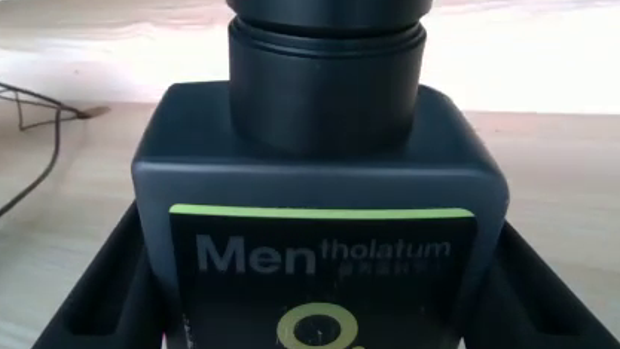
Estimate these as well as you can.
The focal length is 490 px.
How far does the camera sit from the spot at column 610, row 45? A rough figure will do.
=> Maybe 37 centimeters.
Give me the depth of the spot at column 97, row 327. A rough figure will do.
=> 8 centimeters from the camera.
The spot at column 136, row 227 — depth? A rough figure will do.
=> It's about 10 centimeters away.
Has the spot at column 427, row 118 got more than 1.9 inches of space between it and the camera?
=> yes
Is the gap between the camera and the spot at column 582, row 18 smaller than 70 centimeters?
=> yes
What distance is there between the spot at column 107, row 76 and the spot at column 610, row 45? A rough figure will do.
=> About 56 centimeters, straight-line.
